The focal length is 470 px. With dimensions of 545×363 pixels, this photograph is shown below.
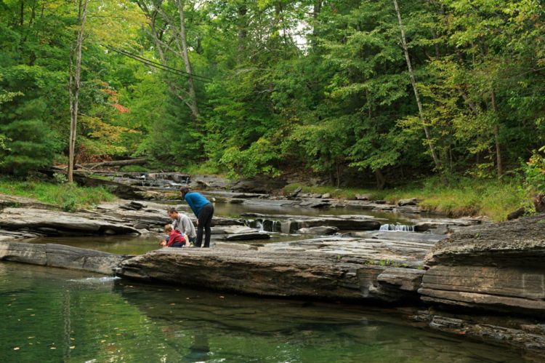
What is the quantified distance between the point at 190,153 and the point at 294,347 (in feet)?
119

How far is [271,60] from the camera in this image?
116 ft

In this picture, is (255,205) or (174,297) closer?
(174,297)

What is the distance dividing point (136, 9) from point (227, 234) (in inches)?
527

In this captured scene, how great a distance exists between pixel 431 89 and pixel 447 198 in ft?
20.6

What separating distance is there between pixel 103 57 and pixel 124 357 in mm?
21501

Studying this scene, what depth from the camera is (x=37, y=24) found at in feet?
70.0

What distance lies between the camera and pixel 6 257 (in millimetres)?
11070

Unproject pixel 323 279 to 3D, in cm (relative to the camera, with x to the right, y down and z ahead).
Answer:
(83, 160, 772)

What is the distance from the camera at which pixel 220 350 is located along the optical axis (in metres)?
5.59

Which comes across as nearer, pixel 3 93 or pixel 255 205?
pixel 3 93

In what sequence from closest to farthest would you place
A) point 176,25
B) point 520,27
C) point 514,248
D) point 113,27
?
point 514,248 < point 520,27 < point 113,27 < point 176,25

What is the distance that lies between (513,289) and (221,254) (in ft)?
15.7

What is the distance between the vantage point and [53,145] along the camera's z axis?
63.5 ft

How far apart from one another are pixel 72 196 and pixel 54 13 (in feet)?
33.1

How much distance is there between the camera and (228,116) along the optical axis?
130 ft

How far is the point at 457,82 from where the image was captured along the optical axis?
20609 millimetres

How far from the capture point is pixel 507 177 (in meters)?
20.6

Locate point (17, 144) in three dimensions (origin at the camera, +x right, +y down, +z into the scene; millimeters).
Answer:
(-9805, -1427, 18188)

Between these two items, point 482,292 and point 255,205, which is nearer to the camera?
point 482,292

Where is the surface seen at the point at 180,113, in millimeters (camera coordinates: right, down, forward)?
(-8045, -5978, 41344)

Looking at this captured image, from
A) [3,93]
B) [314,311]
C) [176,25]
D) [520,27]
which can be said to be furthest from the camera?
[176,25]

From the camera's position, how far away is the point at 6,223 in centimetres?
1311
